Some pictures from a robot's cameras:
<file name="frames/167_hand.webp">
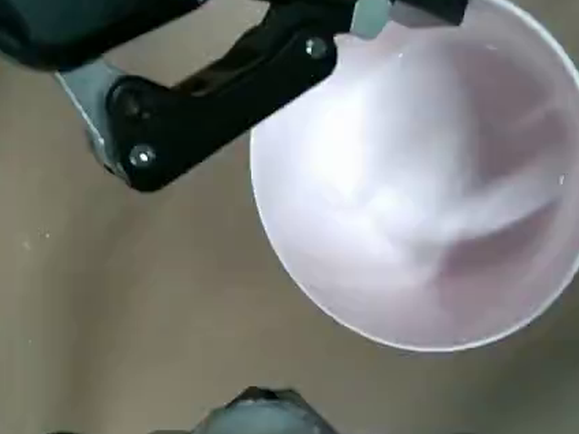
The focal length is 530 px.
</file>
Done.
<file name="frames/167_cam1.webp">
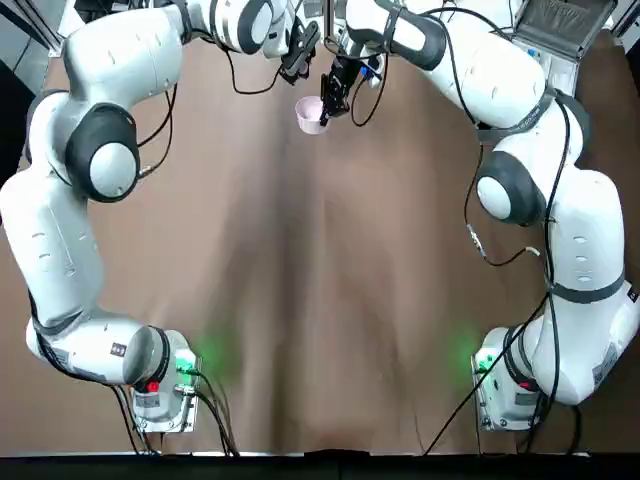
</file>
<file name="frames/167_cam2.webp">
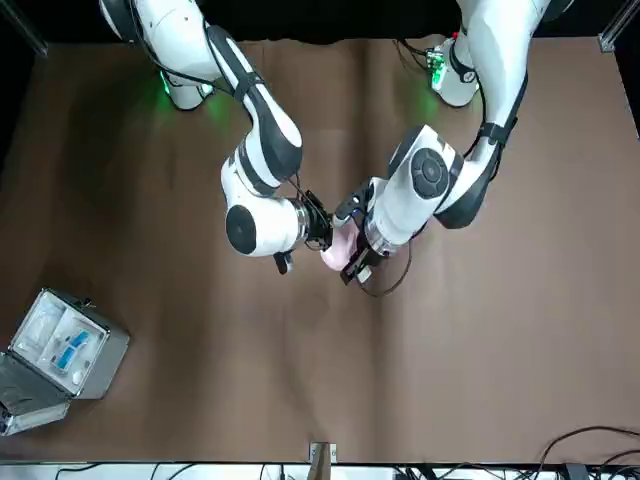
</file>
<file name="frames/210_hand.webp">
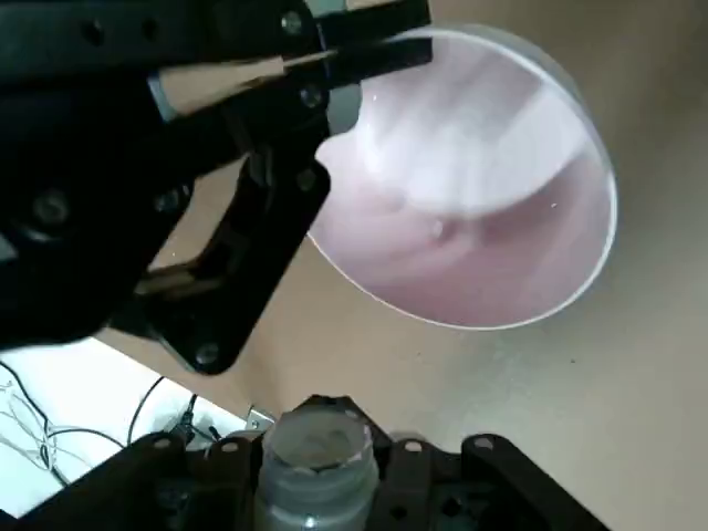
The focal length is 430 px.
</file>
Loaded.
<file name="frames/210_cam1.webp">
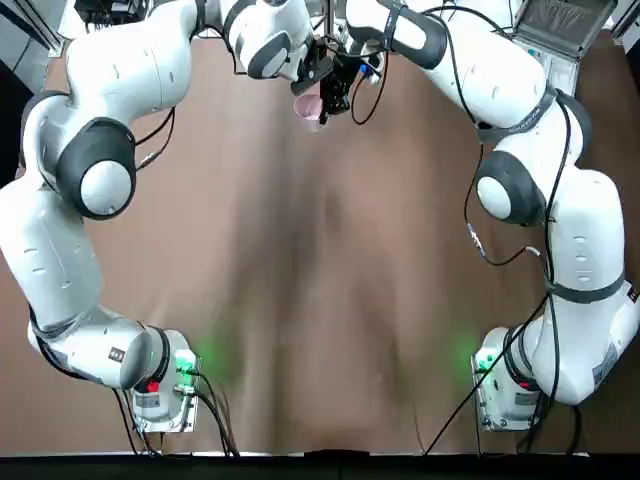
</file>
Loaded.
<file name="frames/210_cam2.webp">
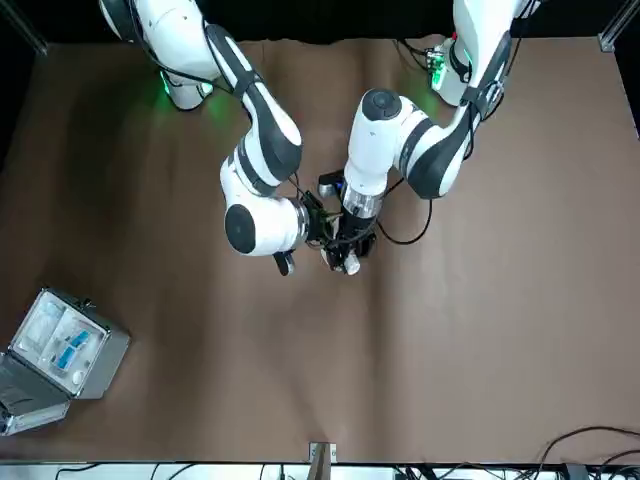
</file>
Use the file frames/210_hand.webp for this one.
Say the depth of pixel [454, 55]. 16.2 centimetres.
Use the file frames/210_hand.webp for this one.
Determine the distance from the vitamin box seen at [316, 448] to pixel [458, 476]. 3.3 centimetres.
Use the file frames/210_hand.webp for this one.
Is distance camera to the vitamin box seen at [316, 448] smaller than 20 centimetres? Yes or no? Yes.
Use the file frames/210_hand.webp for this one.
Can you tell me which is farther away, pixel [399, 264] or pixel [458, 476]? Pixel [399, 264].
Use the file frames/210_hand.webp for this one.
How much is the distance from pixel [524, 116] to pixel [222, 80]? 29.5 centimetres.
